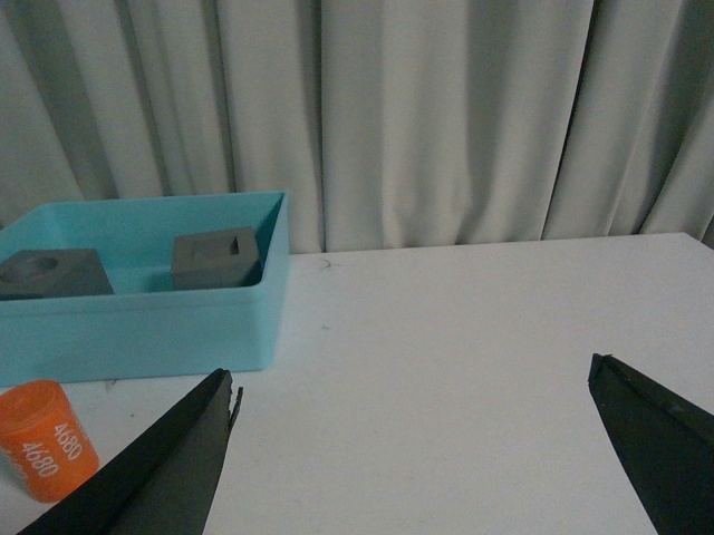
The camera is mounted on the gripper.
Estimate the true distance between the orange cylinder at [42, 438] and pixel [347, 143]. Answer in centimetres. Reply in plain English.

Estimated: 42.3 cm.

Identify whichever of pixel [347, 143] and the orange cylinder at [42, 438] lies farther from the camera. Reply in plain English.

Looks like pixel [347, 143].

Quick one: pixel [194, 219] or pixel [165, 380], which is farther out from the camera? Reply in plain English.

It's pixel [194, 219].

How far apart, point to point, are pixel [16, 250] and pixel [151, 183] in centimetres? Reply in plain English.

The distance is about 16.8 cm.

I need to know which is nearer the camera, pixel [78, 395] or pixel [16, 250]. Reply in plain English.

pixel [78, 395]

depth of pixel [151, 183]
Answer in centimetres. Reply in plain English.

57.5 cm or so.

